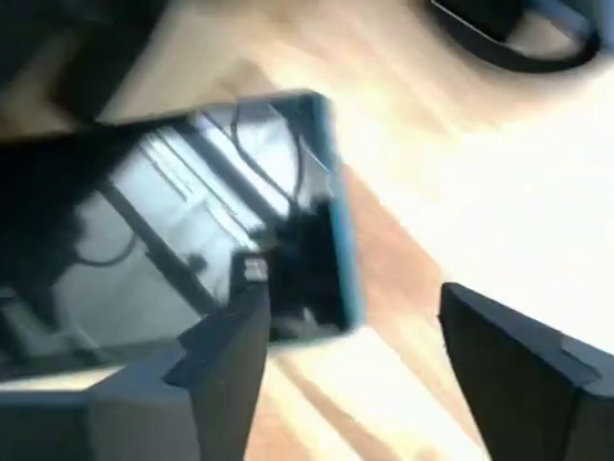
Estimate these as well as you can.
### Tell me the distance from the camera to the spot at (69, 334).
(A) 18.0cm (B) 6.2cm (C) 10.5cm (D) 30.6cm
(A)

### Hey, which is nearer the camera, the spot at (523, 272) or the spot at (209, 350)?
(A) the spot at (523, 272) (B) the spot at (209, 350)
(B)

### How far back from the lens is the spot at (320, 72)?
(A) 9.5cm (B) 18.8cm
(B)

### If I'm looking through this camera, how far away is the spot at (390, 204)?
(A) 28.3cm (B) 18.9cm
(B)

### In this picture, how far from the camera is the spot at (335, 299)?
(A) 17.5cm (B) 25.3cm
(A)

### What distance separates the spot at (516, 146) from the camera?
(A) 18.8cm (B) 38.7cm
(A)

